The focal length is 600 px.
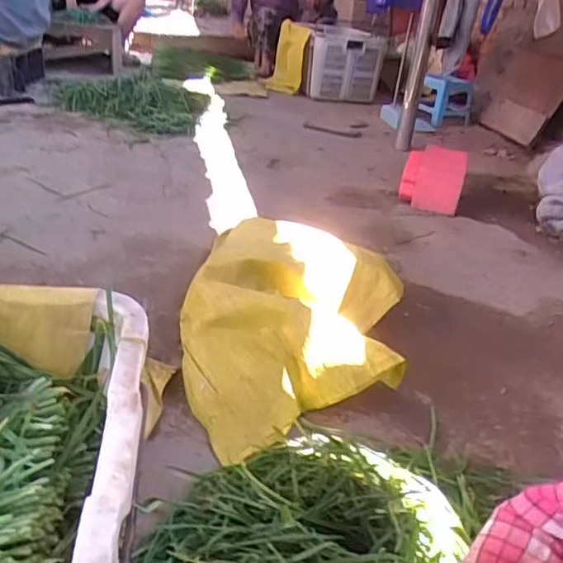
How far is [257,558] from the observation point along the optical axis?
70.2cm

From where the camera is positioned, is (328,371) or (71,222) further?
(71,222)

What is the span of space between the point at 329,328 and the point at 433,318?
36.1 centimetres

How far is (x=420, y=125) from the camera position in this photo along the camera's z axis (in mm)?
2538

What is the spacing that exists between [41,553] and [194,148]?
1784 mm

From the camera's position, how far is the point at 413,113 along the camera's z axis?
8.353 feet

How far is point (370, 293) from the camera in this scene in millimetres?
1245

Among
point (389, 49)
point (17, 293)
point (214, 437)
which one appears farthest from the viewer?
point (389, 49)

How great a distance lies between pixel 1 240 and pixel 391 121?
5.423 feet

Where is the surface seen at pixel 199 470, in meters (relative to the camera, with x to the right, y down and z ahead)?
(-0.126, 0.289, 0.923)

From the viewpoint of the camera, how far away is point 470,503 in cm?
87.6

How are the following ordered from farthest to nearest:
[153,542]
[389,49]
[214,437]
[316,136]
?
[389,49], [316,136], [214,437], [153,542]

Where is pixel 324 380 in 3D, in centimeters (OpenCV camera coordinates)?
(7.3, 17.0, 104.1)

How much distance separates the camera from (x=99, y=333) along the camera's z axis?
2.127 feet

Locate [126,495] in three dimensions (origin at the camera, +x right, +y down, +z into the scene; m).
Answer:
(-0.109, 0.151, 0.425)

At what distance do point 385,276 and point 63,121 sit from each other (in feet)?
5.251

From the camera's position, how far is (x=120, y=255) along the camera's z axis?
4.864ft

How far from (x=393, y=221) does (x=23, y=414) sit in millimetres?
1355

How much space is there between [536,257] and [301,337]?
98.4cm

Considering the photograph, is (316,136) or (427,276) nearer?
(427,276)

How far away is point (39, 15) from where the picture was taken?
257.2 cm

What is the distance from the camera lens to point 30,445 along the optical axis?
56.0cm
